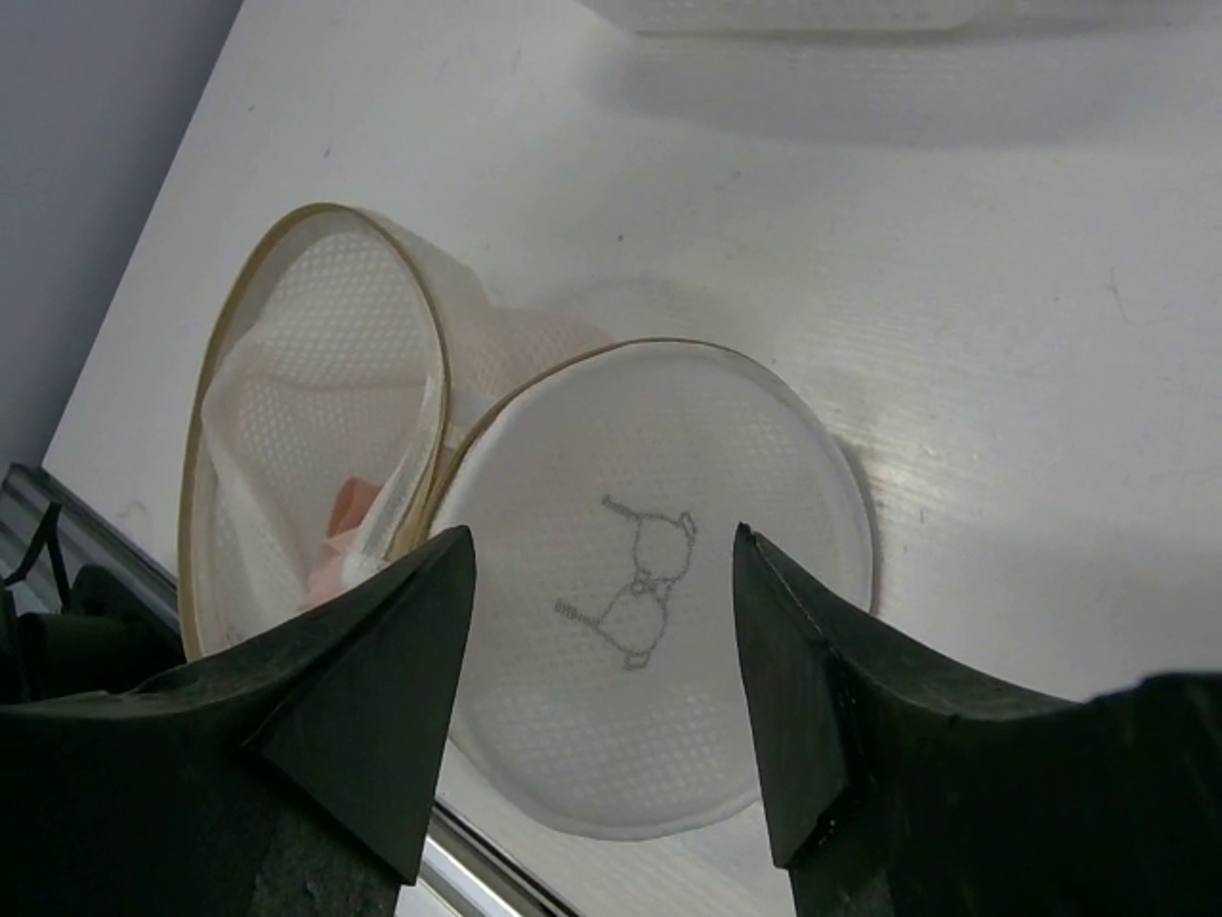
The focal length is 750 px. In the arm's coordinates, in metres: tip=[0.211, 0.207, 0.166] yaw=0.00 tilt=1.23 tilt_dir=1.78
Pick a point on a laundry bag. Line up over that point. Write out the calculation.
Laundry bag: pixel (379, 409)
Going straight down, the gripper lands at: (834, 612)
Offset right in the picture ≈ -0.155 m
Offset up in the picture ≈ 0.081 m
Picture right, in the arm's axes = (cos(yaw), sin(yaw)) = (cos(0.00), sin(0.00)) = (1.000, 0.000)
Picture up, in the arm's axes = (-sin(yaw), cos(yaw)) = (0.000, 1.000)
Move = offset right × picture right + offset up × picture up = -0.155 × (1.000, 0.000) + 0.081 × (0.000, 1.000) = (-0.155, 0.081) m
Target = tip + move = (0.211, 0.207) + (-0.155, 0.081) = (0.056, 0.288) m
Distance to move = √((-0.155)² + 0.081²) = 0.175 m
Lined up already (within 0.02 m)? 0.175 ≥ 0.02, so no
